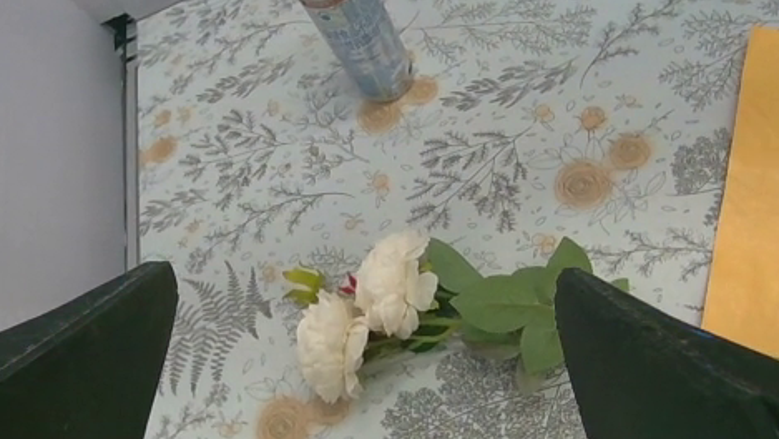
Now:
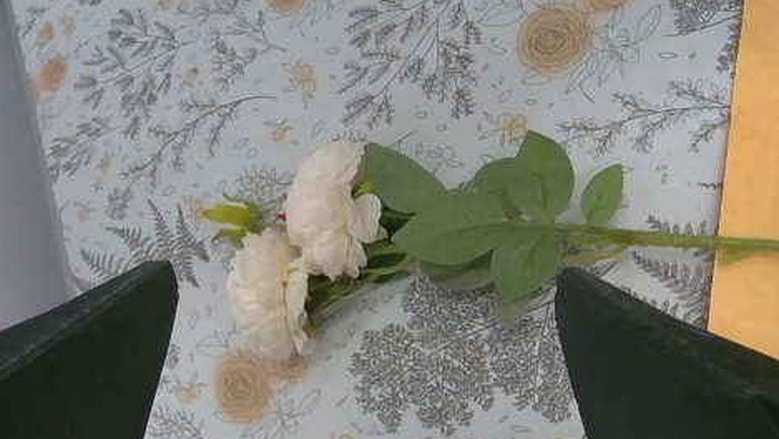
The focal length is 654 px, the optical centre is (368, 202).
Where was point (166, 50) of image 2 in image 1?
[266, 146]
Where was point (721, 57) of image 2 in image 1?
[708, 215]
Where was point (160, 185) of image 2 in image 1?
[239, 250]
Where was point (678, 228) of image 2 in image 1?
hidden
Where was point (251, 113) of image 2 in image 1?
[330, 205]
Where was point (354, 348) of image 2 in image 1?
[389, 405]
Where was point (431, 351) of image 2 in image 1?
[455, 414]
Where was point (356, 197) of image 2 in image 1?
[420, 272]
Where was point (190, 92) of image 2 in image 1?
[280, 181]
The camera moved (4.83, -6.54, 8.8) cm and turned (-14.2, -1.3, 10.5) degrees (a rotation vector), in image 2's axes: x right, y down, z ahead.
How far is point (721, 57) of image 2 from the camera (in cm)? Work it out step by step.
In image 1: (708, 215)
Lens distortion: small
Corrected for the turn = (708, 215) rotated by (14.2, 1.3, -10.5) degrees = (722, -18)
Disparity in y = -18 − 57 = -75 px
Pixels from centre = -18 − 202 = -220 px
Depth = (focal length × move down − pixels from centre × move ahead) / disparity = (654 × (-6.54) − (-220) × 8.8) / (-75) = (-4277.16 − (-1936)) / (-75) = -2341.16 / (-75) = 31.2 cm
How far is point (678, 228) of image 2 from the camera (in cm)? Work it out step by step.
In image 1: hidden, so can't triangulate
Depth by eye ≈ 32.1 cm
